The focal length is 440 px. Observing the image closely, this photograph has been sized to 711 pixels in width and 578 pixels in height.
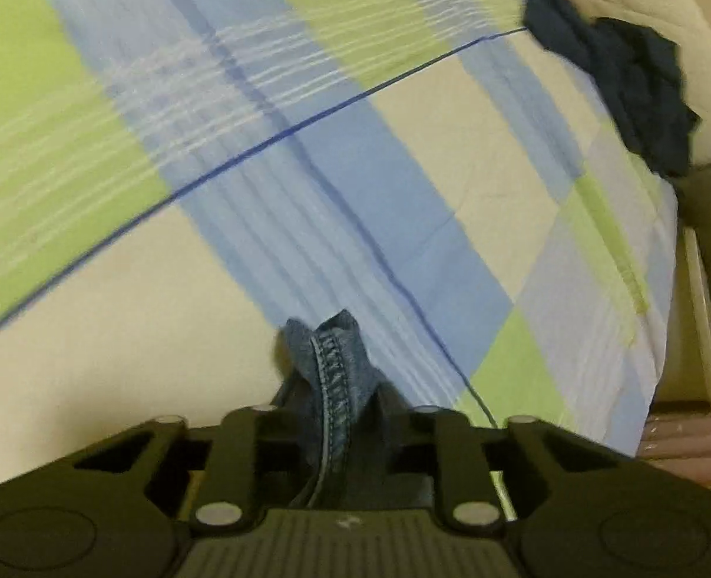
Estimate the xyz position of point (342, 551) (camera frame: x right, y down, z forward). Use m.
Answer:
(-0.002, 0.037, 0.054)

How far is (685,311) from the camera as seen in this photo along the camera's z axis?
687 mm

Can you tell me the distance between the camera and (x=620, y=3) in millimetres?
590

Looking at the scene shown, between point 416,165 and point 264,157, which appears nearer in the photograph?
point 264,157

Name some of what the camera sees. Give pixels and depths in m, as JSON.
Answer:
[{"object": "faded blue denim jeans", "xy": [334, 360], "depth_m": 0.161}, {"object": "green-blue-cream checked bedsheet", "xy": [134, 153], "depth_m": 0.169}]

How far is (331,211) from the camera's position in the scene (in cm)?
22.3

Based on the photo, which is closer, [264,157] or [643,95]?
[264,157]

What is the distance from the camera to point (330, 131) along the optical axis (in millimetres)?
235

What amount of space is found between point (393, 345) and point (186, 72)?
177mm

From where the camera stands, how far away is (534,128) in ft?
1.22

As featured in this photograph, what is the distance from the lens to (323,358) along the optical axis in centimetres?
16.1

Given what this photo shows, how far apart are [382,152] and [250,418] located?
196 mm

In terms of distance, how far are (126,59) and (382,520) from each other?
21.6 centimetres

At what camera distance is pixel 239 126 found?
0.663 feet

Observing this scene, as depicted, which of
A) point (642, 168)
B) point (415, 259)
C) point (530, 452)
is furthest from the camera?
point (642, 168)

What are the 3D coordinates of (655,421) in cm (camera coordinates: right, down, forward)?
(68.2, 29.9, 79.7)

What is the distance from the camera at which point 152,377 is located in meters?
0.16

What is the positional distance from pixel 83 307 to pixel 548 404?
0.985 feet
